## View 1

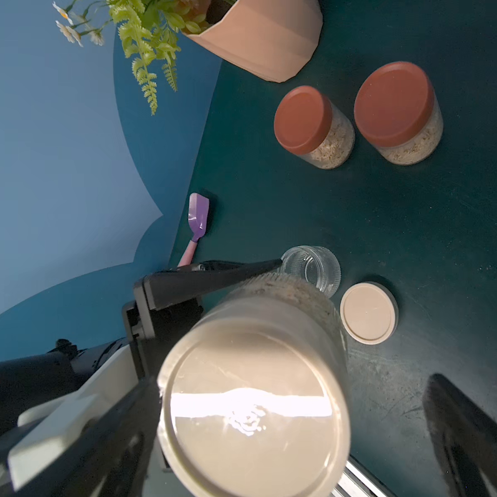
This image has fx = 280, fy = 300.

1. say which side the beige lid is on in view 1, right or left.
Right.
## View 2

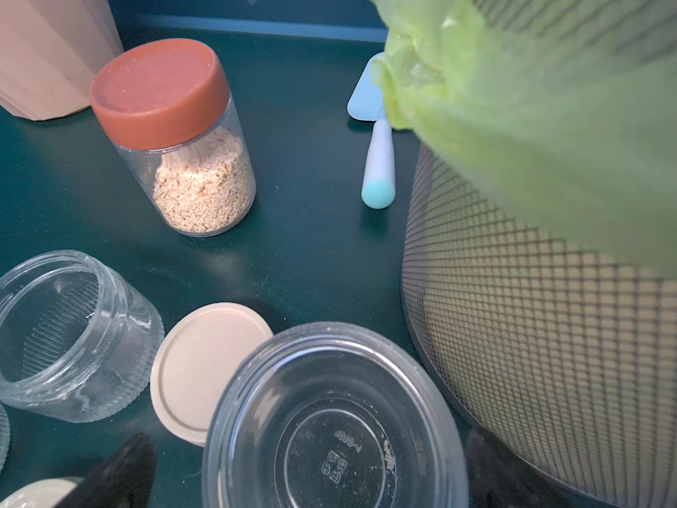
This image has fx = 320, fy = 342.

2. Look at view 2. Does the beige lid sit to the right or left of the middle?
Left.
